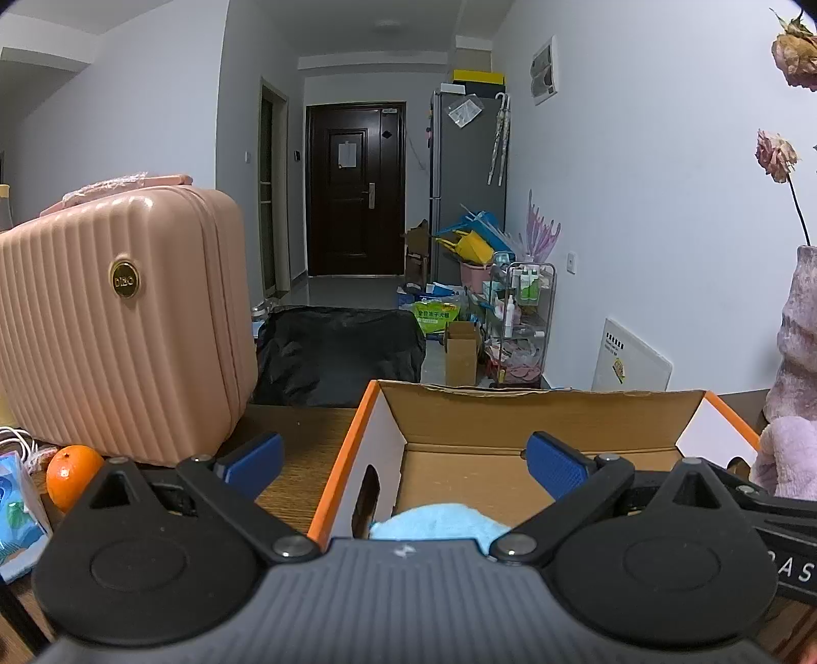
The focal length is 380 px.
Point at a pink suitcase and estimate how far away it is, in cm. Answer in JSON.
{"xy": [128, 347], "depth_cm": 22.7}
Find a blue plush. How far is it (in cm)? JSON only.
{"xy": [449, 519], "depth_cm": 17.7}
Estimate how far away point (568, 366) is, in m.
1.629
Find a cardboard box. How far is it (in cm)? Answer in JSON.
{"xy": [460, 339], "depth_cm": 196.6}
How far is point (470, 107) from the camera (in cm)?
236.9
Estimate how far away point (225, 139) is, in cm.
214.8
